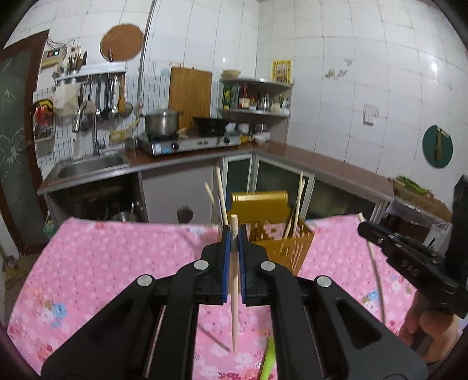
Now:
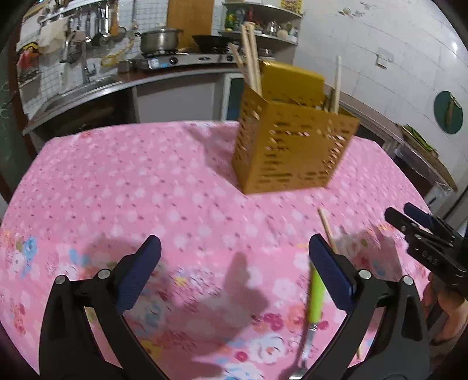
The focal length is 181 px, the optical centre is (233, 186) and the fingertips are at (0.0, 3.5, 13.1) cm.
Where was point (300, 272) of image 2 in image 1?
[257, 349]
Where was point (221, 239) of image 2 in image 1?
[202, 325]
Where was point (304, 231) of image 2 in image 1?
[265, 321]
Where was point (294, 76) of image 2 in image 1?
[260, 203]
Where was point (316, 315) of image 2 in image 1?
[265, 376]
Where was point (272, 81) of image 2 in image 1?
[240, 211]
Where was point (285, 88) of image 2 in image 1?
[252, 213]
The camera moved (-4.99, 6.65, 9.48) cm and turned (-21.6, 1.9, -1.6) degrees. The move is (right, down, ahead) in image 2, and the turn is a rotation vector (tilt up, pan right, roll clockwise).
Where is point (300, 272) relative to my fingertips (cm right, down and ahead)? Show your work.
Same point in image 1: (257, 349)
Lens distortion: noticeable, but triangulation still works here
Corrected for the turn = (257, 349) rotated by (21.6, -1.9, 1.6) degrees = (244, 253)
Disparity in x = 244 - 300 = -56 px
Pixels from centre = 244 - 233 = 11 px
Depth = (focal length * move right - pixels from centre * move ahead) / disparity = (181 * (-4.99) - 11 * 9.48) / (-56) = (-903.19 - 104.28) / (-56) = -1007.47 / (-56) = 18.0 cm
Right of the camera ≈ 7.6 cm
Down from the camera ≈ 9.8 cm
Offset = (right, down, depth) - fingertips = (7.6, 9.8, 18.0) - (0.0, 3.5, 13.1) = (7.6, 6.3, 4.9) cm
Is that point where the fingertips would close? no
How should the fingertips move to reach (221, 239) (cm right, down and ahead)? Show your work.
Same point in image 1: (202, 325)
Lens distortion: too large to triangulate
Depth by eye ≈ 19.1 cm
Right of the camera ≈ -1.3 cm
Down from the camera ≈ 5.8 cm
Offset = (right, down, depth) - fingertips = (-1.3, 5.8, 19.1) - (0.0, 3.5, 13.1) = (-1.3, 2.3, 6.0) cm
Is that point where the fingertips would close? no
